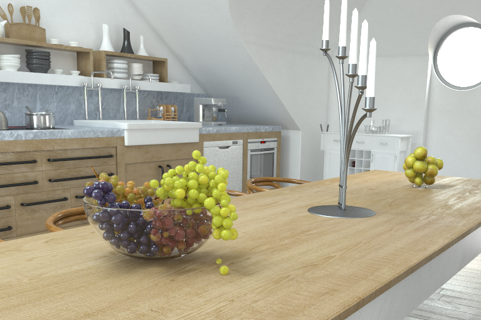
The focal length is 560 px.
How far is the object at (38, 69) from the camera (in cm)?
501.8
